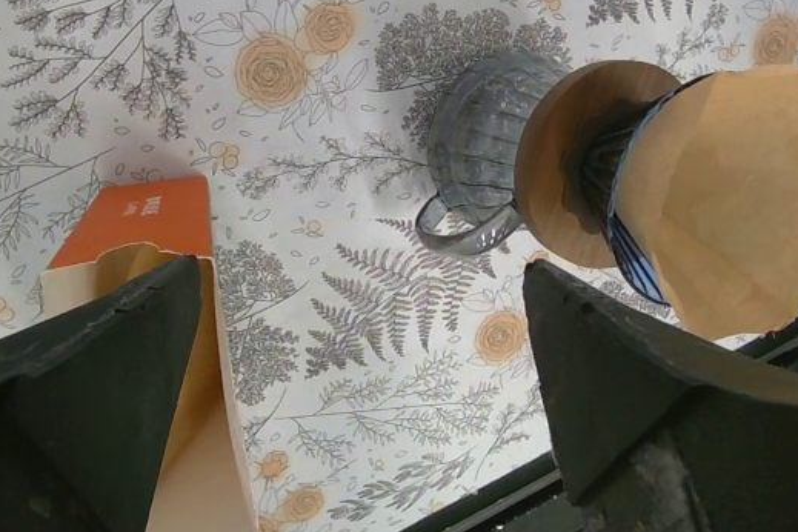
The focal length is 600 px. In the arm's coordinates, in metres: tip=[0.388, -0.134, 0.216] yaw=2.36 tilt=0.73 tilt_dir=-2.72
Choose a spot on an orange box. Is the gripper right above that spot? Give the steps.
Orange box: pixel (137, 226)
Where the gripper would land: (253, 159)
Offset right in the image ≈ -0.057 m
Offset up in the image ≈ -0.010 m
Image right, in the arm's axes = (cos(yaw), sin(yaw)) = (cos(2.36), sin(2.36)) = (-0.710, 0.704)
Image up, in the arm's axes = (-sin(yaw), cos(yaw)) = (-0.704, -0.710)
Move = offset right * image right + offset up * image up = -0.057 * (-0.710, 0.704) + (-0.010) * (-0.704, -0.710) = (0.048, -0.033) m
Goal = tip + move = (0.388, -0.134) + (0.048, -0.033) = (0.436, -0.167) m
Length of the move = sqrt(0.048^2 + (-0.033)^2) = 0.058 m
Lined up (within 0.02 m)? 0.058 >= 0.02, so no
